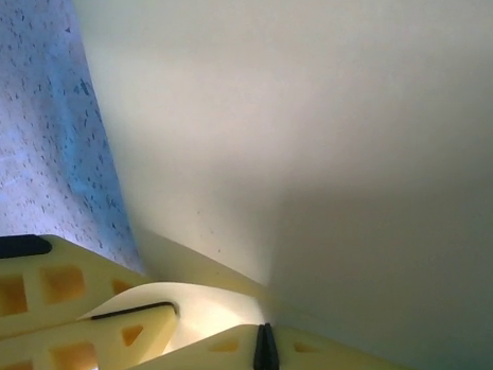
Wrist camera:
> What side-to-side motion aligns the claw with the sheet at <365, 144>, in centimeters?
Approximately 1.4 cm right.
